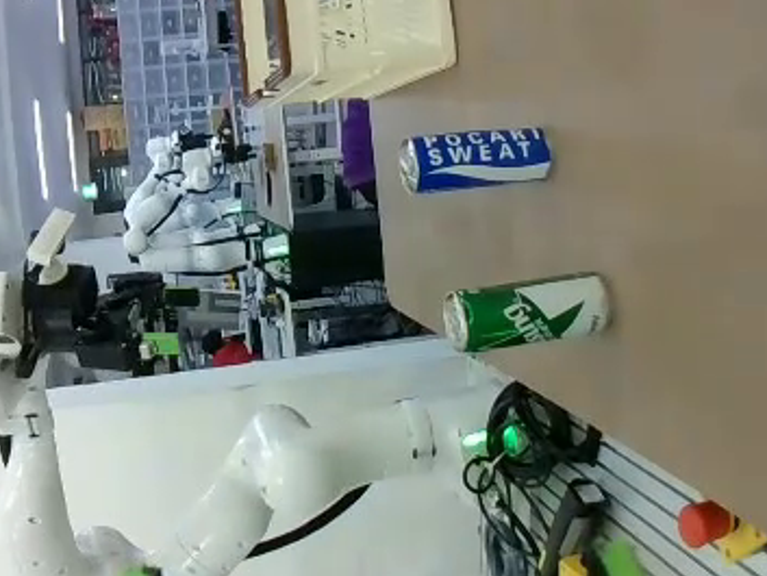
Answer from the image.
The true width of the can at (x=483, y=155) is 2.0 inches.
The z-distance from the camera to the can at (x=483, y=155) is 26.9 inches.
Measured from the camera, the basket at (x=344, y=11) is 32.8 inches away.
The Euclidean distance from the basket at (x=344, y=11) to the can at (x=483, y=155) measures 10.9 inches.
